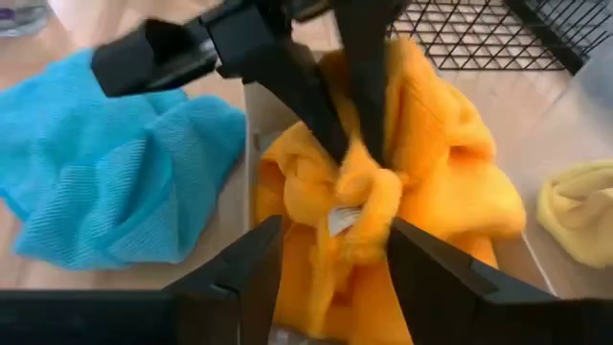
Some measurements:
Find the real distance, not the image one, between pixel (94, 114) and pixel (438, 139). About 203 millimetres.
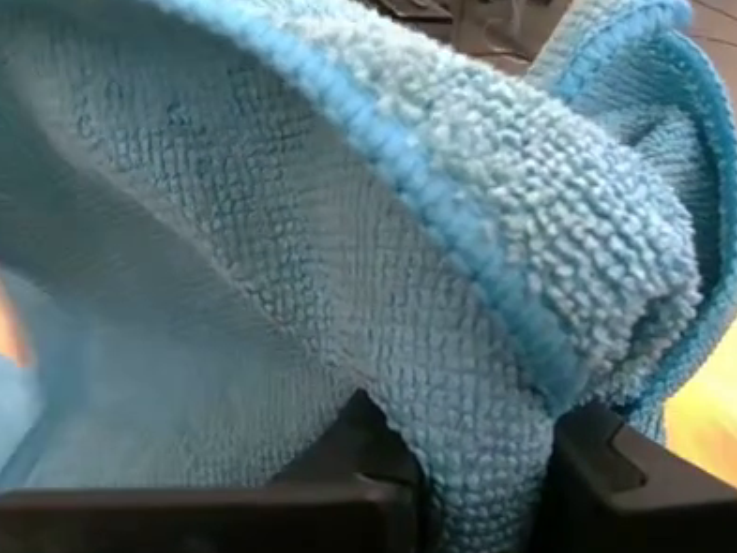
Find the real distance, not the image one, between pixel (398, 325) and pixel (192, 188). About 41 millimetres.
